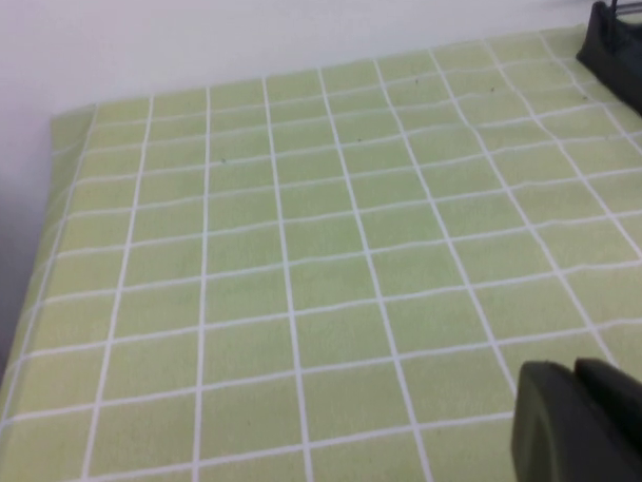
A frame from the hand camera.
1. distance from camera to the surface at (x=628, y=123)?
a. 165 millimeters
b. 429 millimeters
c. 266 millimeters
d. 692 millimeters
b
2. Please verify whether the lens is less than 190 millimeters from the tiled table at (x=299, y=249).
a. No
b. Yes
a
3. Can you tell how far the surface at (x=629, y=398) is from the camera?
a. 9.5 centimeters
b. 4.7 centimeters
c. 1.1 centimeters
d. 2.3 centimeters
a
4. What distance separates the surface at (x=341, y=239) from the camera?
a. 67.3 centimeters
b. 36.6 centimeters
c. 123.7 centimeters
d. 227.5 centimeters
b
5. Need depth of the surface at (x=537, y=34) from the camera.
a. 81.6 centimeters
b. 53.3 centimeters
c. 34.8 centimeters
b
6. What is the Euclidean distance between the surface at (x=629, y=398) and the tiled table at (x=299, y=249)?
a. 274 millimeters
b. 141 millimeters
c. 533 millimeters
a
